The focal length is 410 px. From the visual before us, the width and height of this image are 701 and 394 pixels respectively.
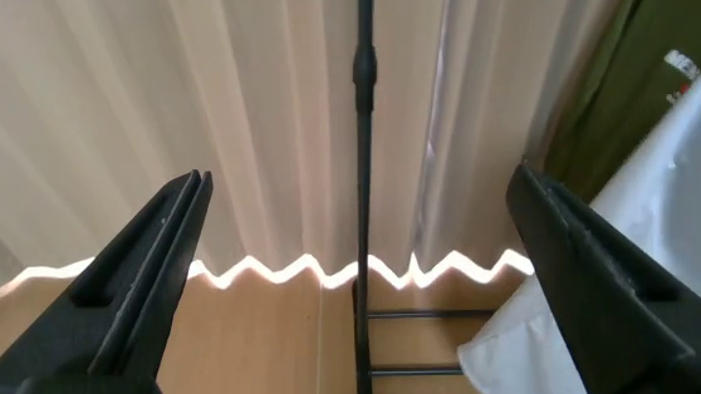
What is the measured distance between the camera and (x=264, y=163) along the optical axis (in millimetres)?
980

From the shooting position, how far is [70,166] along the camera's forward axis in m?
0.960

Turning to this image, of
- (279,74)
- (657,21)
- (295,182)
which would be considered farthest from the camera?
(295,182)

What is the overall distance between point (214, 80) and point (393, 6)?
383 millimetres

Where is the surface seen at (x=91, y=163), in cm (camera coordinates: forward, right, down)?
(95.8, -63.4, -8.2)

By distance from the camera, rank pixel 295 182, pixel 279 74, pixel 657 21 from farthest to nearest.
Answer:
pixel 295 182
pixel 279 74
pixel 657 21

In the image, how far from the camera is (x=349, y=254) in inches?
49.46

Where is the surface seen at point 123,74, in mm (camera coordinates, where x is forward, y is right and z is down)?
(789, -454, -245)

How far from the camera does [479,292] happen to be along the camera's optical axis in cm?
126.2

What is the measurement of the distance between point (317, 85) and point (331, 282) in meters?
0.682

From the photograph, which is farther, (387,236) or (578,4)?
(387,236)

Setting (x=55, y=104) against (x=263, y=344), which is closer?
(x=55, y=104)

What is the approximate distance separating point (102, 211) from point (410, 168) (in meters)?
0.841

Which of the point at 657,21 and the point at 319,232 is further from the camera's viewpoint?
the point at 319,232

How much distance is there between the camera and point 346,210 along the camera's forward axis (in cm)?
110.7

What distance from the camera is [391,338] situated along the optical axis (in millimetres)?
1173

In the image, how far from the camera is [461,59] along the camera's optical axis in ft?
2.597

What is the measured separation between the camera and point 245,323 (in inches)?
47.71

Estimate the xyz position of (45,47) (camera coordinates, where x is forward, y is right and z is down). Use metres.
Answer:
(0.736, -0.577, -0.285)

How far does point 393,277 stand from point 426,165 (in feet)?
1.486

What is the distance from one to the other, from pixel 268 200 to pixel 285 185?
0.061 m

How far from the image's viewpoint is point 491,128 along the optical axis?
939 millimetres

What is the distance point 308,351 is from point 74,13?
965 millimetres
